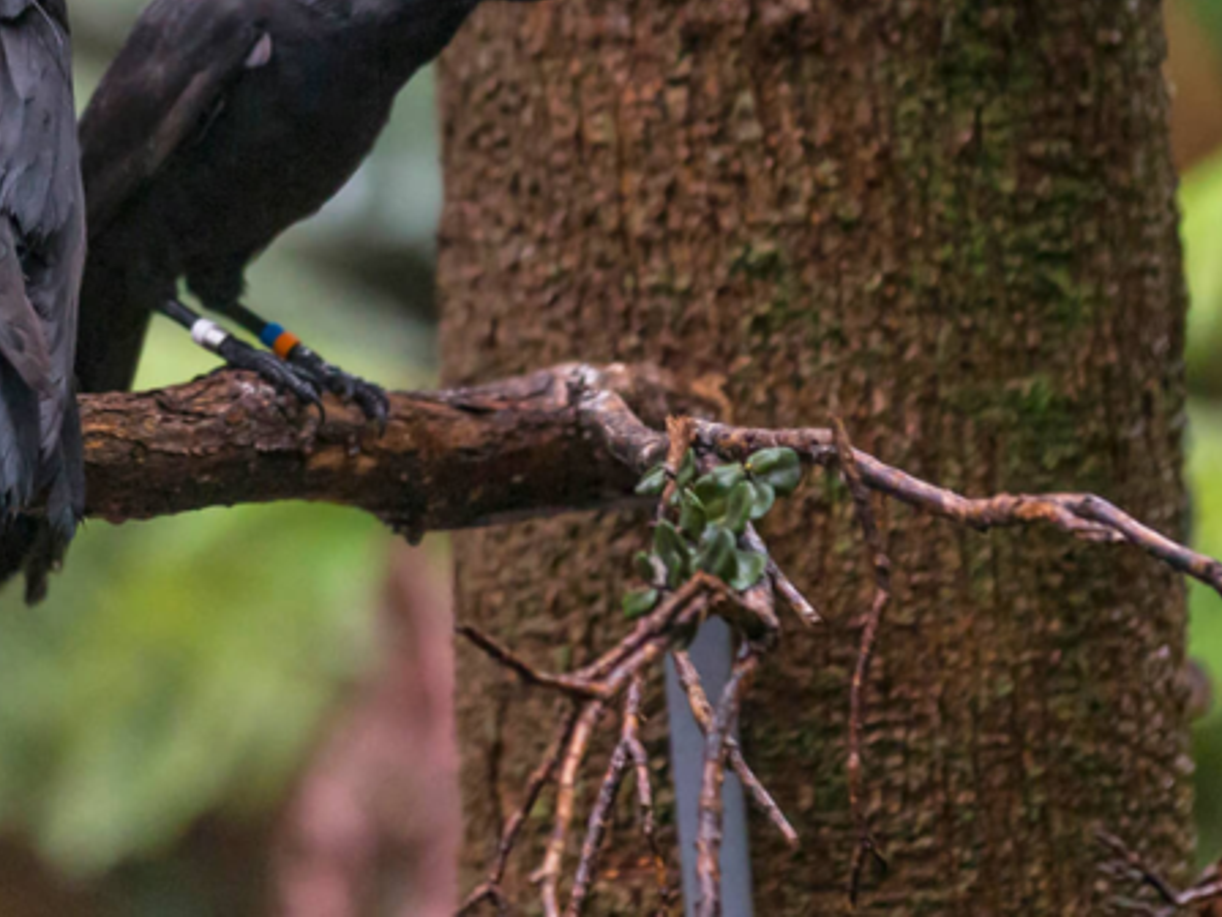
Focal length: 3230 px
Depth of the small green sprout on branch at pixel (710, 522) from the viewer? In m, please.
1.447 m
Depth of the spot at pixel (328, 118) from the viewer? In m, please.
1.871 m
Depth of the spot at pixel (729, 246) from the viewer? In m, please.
1.857 m
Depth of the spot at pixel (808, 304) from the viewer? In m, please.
1.845 m
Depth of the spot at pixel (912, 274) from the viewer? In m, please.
1.837 m
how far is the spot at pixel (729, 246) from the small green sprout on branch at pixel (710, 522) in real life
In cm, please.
43.0 cm
